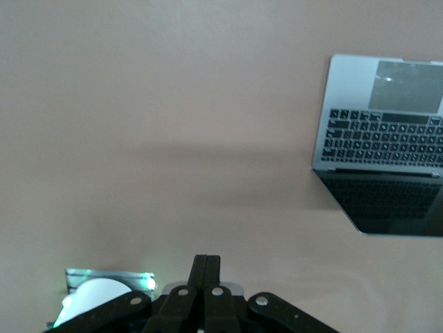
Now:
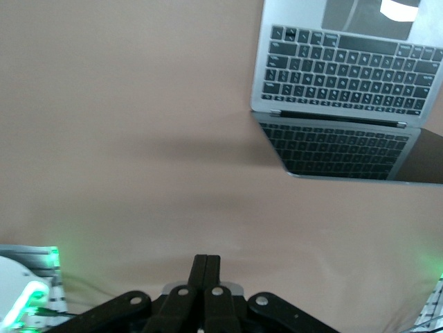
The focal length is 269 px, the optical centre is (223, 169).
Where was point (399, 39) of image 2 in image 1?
[430, 112]
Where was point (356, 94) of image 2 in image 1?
[396, 154]
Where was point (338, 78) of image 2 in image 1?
[381, 143]
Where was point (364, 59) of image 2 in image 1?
[402, 128]
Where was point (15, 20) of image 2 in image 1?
[148, 114]
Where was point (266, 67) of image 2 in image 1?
[325, 137]
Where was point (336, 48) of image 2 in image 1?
[380, 122]
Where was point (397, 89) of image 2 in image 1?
[430, 149]
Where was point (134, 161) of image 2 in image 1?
[220, 207]
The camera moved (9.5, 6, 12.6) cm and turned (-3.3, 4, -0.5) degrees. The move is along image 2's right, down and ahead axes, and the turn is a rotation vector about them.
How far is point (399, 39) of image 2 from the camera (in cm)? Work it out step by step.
In image 1: (430, 112)
Lens distortion: small
Without the rotation = (430, 112) rotated by (3.3, -4, 0.5) degrees = (405, 101)
Disparity in y = 101 − 39 = 62 px
Pixels from centre = 101 − 169 = -68 px
Depth = (focal length × move down − pixels from centre × move ahead) ÷ disparity = (269 × 6 − (-68) × 12.6) ÷ 62 = (1614 − (-856.8)) ÷ 62 = 2470.8 ÷ 62 = 39.9 cm
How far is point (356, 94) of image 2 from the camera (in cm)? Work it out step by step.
In image 1: (396, 154)
Lens distortion: small
Without the rotation = (396, 154) rotated by (3.3, -4, 0.5) degrees = (371, 141)
Disparity in y = 141 − 94 = 47 px
Pixels from centre = 141 − 169 = -28 px
Depth = (focal length × move down − pixels from centre × move ahead) ÷ disparity = (269 × 6 − (-28) × 12.6) ÷ 47 = (1614 − (-352.8)) ÷ 47 = 1966.8 ÷ 47 = 41.8 cm
